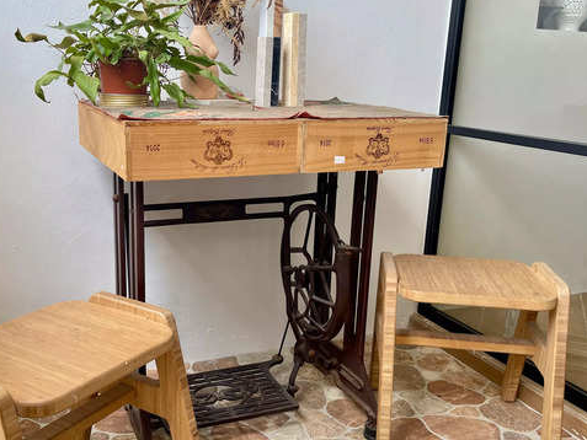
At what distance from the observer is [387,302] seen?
1874 millimetres

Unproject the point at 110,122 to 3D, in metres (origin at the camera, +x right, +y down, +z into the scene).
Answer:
(-0.45, -0.24, 1.55)

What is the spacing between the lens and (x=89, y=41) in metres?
1.67

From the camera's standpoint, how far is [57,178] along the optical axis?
2.10 m

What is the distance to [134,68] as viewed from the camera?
1.73 m

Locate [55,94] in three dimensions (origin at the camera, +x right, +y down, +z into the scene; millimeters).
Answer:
(-762, -405, 2033)

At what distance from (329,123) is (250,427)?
1.00 metres

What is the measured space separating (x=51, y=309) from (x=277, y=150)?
0.70 meters

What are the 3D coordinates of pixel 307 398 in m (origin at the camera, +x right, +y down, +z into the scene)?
(0.05, 0.62, 2.24)

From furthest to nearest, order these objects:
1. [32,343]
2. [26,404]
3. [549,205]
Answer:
[549,205]
[32,343]
[26,404]

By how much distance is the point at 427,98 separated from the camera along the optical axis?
8.67 feet

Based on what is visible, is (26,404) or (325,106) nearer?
(26,404)

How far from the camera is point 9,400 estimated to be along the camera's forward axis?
1124 millimetres

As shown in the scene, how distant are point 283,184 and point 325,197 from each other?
254 millimetres

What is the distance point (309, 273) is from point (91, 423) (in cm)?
92

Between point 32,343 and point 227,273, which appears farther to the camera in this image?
point 227,273

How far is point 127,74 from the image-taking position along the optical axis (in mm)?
1729

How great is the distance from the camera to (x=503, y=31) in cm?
245

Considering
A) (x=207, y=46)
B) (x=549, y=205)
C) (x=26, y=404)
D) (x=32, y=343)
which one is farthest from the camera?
(x=549, y=205)

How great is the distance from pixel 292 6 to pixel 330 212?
0.74 m

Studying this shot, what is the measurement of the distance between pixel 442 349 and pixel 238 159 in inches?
59.9

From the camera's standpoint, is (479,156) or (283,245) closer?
(283,245)

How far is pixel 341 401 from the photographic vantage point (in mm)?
2234
